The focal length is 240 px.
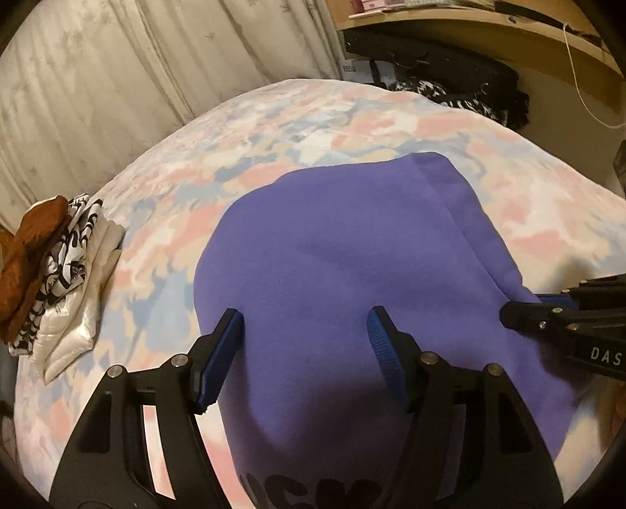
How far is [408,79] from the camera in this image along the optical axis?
0.746 metres

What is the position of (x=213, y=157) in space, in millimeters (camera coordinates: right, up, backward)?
(-232, 220, -530)

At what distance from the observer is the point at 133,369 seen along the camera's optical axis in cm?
20.5

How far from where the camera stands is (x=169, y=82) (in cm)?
89.8

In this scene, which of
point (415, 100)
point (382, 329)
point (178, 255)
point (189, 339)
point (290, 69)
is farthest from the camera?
point (290, 69)

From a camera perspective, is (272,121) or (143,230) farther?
(272,121)

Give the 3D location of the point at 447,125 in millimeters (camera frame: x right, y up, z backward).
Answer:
(249, 218, -339)

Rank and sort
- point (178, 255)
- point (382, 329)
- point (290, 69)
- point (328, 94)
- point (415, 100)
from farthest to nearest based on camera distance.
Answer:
point (290, 69), point (328, 94), point (415, 100), point (178, 255), point (382, 329)

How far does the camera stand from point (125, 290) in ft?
0.986

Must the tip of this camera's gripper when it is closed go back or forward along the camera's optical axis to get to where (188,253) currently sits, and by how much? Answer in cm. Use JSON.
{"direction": "forward", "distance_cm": 17.8}

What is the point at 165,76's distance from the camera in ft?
2.818

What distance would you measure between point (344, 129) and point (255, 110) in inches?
18.38

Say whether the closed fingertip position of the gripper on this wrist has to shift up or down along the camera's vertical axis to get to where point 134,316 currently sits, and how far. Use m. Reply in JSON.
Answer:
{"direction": "down", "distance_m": 0.060}

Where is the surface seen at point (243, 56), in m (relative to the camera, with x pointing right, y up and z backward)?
(-0.357, 1.060, -0.987)

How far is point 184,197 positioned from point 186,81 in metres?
1.026

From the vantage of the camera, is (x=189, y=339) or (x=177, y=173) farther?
(x=177, y=173)

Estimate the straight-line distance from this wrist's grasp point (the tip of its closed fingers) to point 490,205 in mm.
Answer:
243

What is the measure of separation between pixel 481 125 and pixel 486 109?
0.419 metres

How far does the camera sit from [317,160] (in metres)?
0.373

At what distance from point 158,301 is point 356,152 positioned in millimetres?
366

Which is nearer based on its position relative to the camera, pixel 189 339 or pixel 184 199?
pixel 189 339

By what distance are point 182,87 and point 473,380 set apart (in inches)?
57.90

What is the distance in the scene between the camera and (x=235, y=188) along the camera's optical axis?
0.386 metres

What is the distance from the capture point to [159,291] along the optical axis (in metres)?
0.277

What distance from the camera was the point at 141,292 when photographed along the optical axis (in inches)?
11.30

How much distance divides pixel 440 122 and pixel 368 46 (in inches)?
31.32

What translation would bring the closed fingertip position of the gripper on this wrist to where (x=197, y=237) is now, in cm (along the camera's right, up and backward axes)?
(-16.1, 5.0, -19.6)
